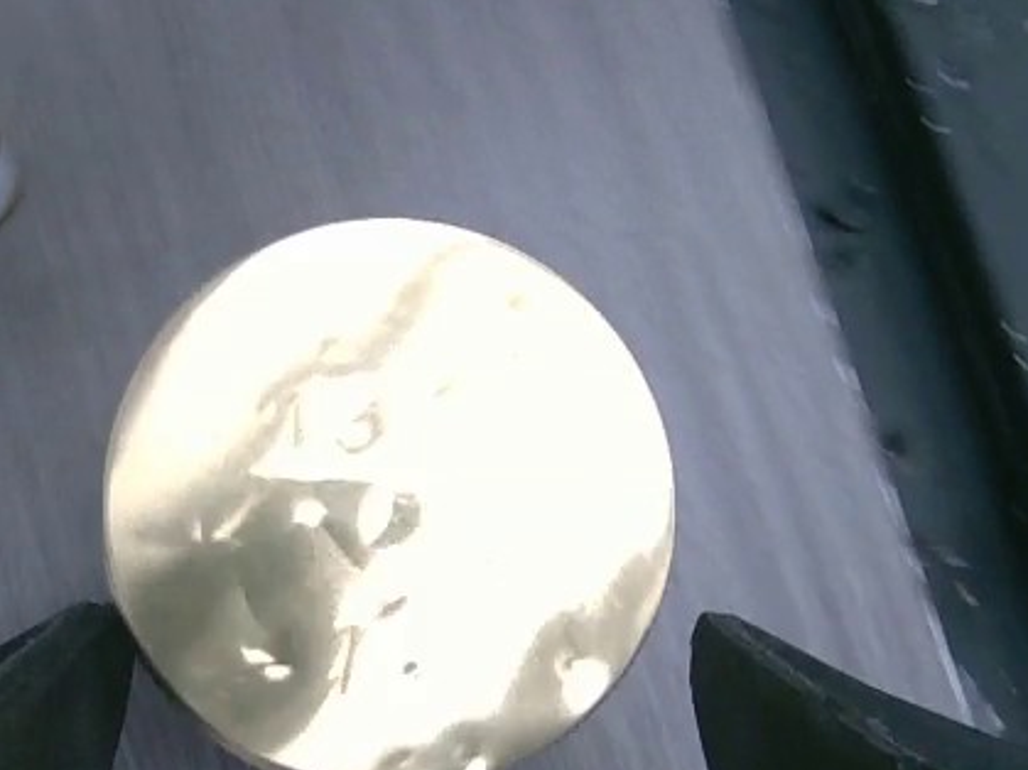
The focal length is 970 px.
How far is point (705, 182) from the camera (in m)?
0.223
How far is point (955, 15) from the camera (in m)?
0.236
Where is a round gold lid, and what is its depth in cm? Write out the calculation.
Pixel: (391, 464)
Edge pixels: (106, 506), (671, 506)
Size in pixels = 671 - 106 = 565 px
Physical size ≈ 7.8 cm
Distance from the camera = focal length · physical size / size in pixels = 970 · 7.8 / 565 = 13.4 cm
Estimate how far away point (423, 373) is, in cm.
13.4
